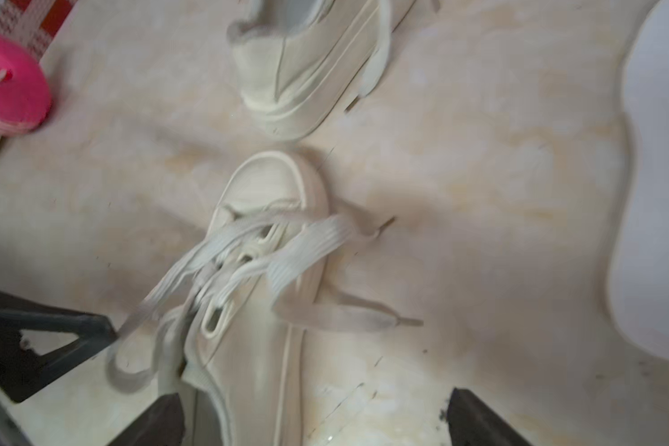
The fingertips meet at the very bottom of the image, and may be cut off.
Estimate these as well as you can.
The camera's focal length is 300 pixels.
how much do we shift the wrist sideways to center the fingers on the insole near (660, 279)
Right: 8.0in.
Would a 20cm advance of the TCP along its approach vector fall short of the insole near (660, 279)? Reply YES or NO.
NO.
